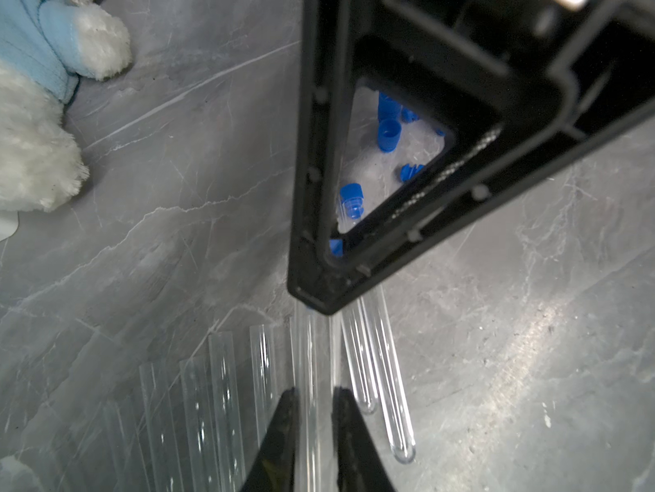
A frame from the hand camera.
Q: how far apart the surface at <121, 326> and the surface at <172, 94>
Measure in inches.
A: 8
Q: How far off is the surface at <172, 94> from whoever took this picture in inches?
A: 10
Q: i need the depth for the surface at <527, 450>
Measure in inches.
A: 6
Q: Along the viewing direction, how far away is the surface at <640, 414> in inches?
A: 6
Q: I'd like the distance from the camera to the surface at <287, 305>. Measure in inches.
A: 7
